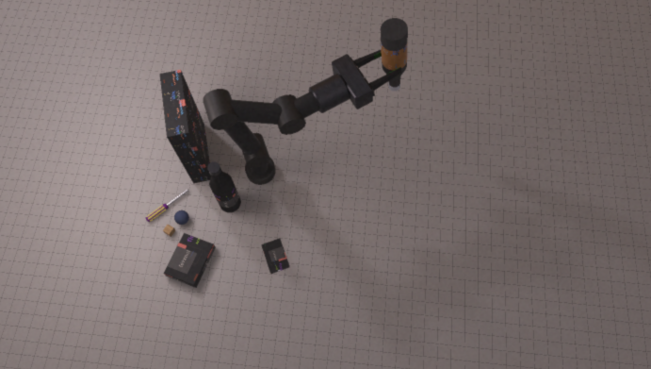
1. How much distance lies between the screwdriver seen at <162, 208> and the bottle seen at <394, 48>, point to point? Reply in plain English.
It's about 0.77 meters.
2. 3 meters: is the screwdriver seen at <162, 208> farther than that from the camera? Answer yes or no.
No.
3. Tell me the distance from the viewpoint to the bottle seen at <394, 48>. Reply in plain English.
Roughly 1.30 meters from the viewpoint.
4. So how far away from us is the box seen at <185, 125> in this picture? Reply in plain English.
Close to 1.42 meters.
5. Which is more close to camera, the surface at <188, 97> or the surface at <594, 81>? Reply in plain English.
Closer: the surface at <188, 97>
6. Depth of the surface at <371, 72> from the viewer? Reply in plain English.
That's 1.79 meters.
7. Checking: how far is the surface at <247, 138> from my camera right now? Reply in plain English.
The depth is 1.44 meters.
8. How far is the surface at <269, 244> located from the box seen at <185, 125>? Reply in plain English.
My estimate is 0.39 meters.
